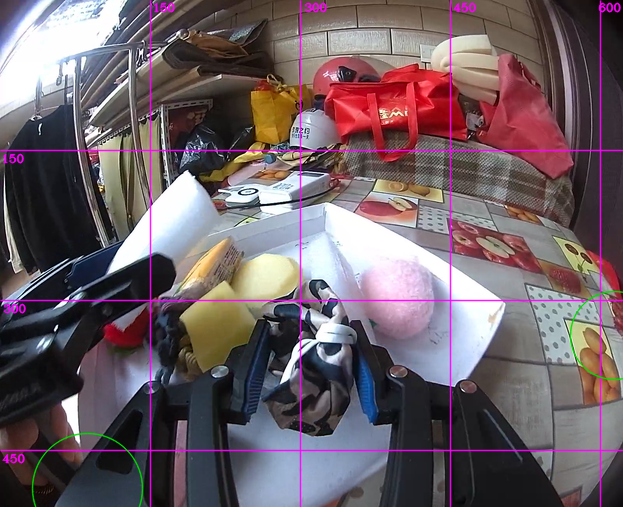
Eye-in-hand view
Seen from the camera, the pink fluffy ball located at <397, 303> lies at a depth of 15.2 cm.
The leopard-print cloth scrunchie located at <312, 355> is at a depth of 8.8 cm.
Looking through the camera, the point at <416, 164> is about 57.6 cm away.
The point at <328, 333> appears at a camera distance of 9.0 cm.
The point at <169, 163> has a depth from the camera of 84.7 cm.
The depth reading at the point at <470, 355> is 15.0 cm.
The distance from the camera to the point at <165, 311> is 14.8 cm.
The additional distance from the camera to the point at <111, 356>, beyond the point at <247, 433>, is 3.6 cm.
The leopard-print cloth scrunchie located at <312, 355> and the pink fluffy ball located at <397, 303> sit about 8.6 cm from each other.
